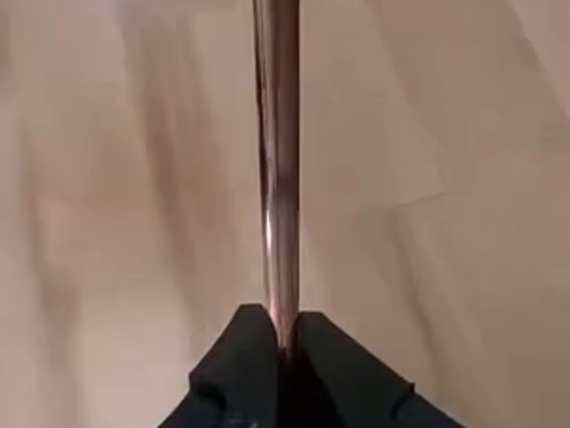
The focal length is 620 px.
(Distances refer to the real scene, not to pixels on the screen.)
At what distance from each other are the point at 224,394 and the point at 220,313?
128 millimetres

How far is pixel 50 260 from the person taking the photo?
0.691 ft

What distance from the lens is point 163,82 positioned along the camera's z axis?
233 millimetres

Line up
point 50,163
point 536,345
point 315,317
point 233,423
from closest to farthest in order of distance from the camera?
point 233,423, point 315,317, point 536,345, point 50,163

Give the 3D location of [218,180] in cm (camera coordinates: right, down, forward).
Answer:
(-2.4, -1.1, 21.6)

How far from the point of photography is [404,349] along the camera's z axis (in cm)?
18.9

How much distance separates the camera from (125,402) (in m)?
0.190

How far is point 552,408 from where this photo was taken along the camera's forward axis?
0.179 m

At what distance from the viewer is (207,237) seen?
208 mm

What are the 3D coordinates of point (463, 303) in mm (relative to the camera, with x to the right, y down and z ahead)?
(55, 28, 193)

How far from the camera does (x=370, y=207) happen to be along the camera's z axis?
0.207 meters

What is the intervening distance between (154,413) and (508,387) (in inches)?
4.23

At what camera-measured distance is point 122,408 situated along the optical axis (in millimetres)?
190

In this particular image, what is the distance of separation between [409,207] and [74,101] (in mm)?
132

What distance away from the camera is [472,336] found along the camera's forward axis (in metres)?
0.189

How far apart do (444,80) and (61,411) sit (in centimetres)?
17.2

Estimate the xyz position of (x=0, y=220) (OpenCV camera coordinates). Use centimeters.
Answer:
(-10.4, 0.2, 21.8)

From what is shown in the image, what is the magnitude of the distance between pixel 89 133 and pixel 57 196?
0.027 meters

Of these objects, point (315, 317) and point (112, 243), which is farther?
point (112, 243)

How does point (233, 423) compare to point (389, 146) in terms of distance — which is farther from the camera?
point (389, 146)

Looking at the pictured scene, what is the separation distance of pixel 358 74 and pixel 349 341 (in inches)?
6.01

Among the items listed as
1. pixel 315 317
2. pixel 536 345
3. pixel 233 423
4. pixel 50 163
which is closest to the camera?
pixel 233 423
